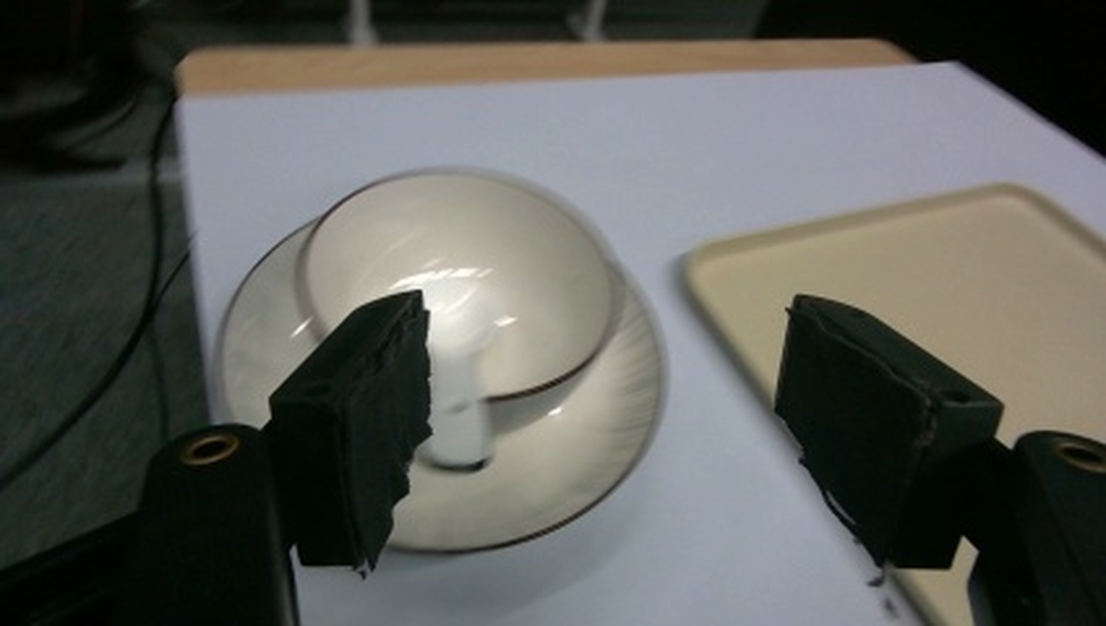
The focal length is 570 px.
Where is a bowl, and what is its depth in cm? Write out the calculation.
Pixel: (465, 236)
Edge pixels: (436, 340), (502, 175)
Size in pixels = sqrt((502 - 436)**2 + (340 - 175)**2) = 178 px
Actual size ~ 7.7 cm
Distance from the camera = focal length * actual size / size in pixels = 570 * 7.7 / 178 = 24.7 cm
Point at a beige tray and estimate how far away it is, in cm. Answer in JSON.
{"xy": [969, 267], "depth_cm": 39.8}
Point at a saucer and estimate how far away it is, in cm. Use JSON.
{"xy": [567, 457], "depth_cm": 23.3}
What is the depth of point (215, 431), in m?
0.07
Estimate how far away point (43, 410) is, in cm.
81.6
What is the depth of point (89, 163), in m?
1.13
